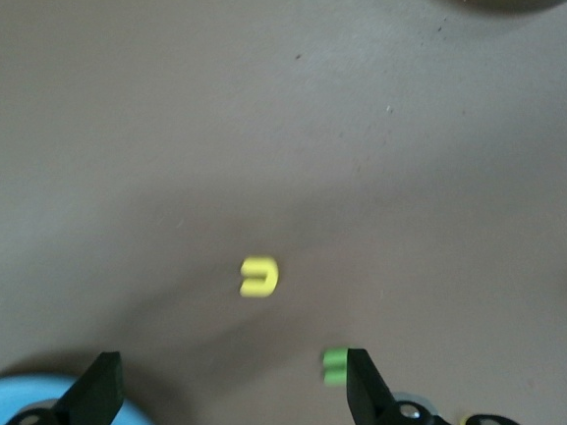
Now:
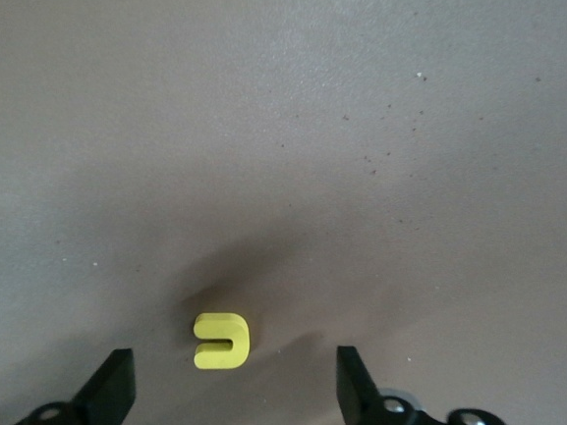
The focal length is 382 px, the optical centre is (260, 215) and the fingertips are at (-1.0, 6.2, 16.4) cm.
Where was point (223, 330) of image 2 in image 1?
[260, 271]
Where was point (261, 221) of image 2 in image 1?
[285, 200]
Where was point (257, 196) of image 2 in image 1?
[283, 184]
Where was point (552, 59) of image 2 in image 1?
[472, 100]
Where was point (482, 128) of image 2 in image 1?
[429, 142]
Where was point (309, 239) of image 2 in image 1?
[315, 212]
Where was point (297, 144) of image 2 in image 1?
[310, 151]
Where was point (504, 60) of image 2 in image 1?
[442, 101]
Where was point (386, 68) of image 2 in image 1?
[367, 103]
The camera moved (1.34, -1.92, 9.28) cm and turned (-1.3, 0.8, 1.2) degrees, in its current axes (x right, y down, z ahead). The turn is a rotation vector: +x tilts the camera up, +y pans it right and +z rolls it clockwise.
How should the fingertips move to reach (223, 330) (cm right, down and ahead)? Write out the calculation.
Match in image 1: (260, 271)
Lens distortion: small
Without the rotation = (260, 271) rotated by (1.3, -0.8, -1.2) degrees = (256, 262)
Parallax in y = 262 - 330 = -68 px
Pixels from centre = 262 - 215 = 47 px
Depth = (focal length · move down - pixels from centre · move ahead) / parallax = (382 · (-1.92) - 47 · 9.28) / (-68) = (-733.44 - 436.16) / (-68) = -1169.6 / (-68) = 17.2 cm
Right of the camera = (x - centre x) · depth / focal length = (223 - 260) · 17.2 / 382 = -1.7 cm
Down from the camera = (y - centre y) · depth / focal length = (330 - 215) · 17.2 / 382 = 5.2 cm
Offset = (right, down, depth) - fingertips = (-1.7, 5.2, 17.2) - (-1.0, 6.2, 16.4) = (-0.7, -1.0, 0.8) cm
Would closing now pinch that exact spot? maybe
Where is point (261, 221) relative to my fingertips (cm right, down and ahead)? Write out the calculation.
Match in image 1: (285, 200)
Lens distortion: small
Without the rotation = (285, 200) rotated by (1.3, -0.8, -1.2) degrees = (279, 191)
Parallax in y = 191 - 221 = -30 px
Pixels from centre = 191 - 215 = -24 px
Depth = (focal length · move down - pixels from centre · move ahead) / parallax = (382 · (-1.92) - (-24) · 9.28) / (-30) = (-733.44 - (-222.72)) / (-30) = -510.72 / (-30) = 17.0 cm
Right of the camera = (x - centre x) · depth / focal length = (261 - 260) · 17.0 / 382 = 0.0 cm
Down from the camera = (y - centre y) · depth / focal length = (221 - 215) · 17.0 / 382 = 0.3 cm
Offset = (right, down, depth) - fingertips = (0.0, 0.3, 17.0) - (-1.0, 6.2, 16.4) = (1.0, -5.9, 0.6) cm
Would closing now pinch that exact spot? no
